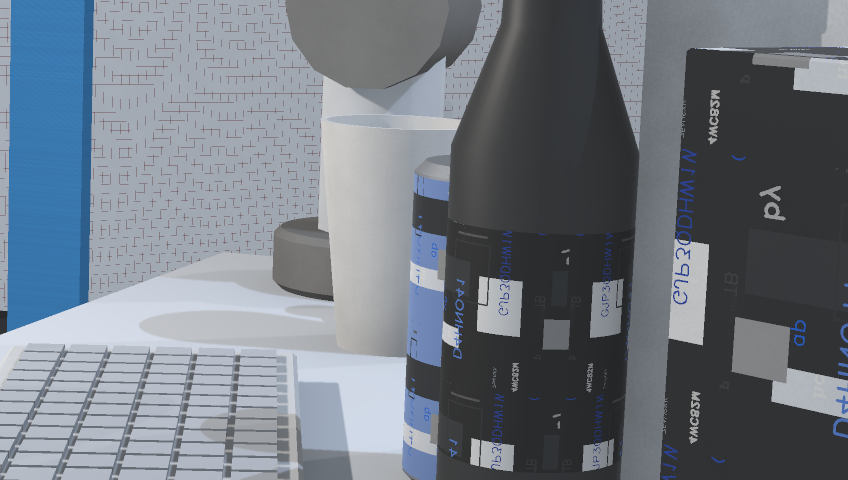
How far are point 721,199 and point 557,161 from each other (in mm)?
128

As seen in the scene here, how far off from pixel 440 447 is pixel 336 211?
1.139 ft

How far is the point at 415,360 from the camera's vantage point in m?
0.721

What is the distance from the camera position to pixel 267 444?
2.358 feet

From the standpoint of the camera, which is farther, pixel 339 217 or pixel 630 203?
pixel 339 217

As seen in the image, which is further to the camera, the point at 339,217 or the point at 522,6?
the point at 339,217

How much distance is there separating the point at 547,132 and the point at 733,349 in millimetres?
142

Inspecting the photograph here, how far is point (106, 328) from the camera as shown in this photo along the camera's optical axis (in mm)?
1002

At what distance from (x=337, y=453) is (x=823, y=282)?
357 millimetres

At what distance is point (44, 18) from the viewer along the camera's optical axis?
269.9 centimetres

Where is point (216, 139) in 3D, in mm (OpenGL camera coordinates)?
(-461, 223, -4330)

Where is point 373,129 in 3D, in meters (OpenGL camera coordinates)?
(-0.024, 0.053, -0.935)

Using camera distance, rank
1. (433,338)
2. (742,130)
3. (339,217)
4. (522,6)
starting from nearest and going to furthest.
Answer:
(742,130)
(522,6)
(433,338)
(339,217)

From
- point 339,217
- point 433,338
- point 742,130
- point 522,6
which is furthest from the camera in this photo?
point 339,217

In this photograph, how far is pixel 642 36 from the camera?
4900 millimetres

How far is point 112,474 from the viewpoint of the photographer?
677mm

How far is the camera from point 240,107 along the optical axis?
14.268ft

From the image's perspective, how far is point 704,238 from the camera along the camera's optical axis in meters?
0.471

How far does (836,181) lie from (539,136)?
0.160 m

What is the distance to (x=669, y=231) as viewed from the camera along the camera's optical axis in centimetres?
62.6

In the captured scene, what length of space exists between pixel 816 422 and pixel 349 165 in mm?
516

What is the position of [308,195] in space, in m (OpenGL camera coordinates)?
(-0.265, 0.102, -4.471)

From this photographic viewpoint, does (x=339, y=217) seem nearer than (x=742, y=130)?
No
